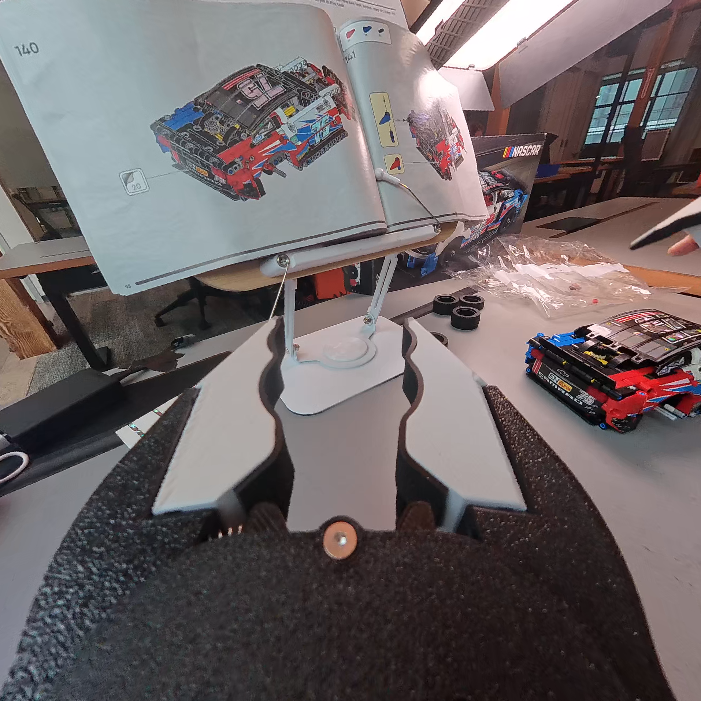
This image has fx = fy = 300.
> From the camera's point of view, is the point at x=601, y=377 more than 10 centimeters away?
yep
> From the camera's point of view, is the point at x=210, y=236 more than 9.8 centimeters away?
yep
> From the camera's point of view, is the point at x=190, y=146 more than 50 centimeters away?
nope
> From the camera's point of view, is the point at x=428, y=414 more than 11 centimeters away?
nope
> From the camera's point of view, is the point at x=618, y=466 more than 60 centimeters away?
nope
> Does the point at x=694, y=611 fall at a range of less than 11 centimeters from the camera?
nope
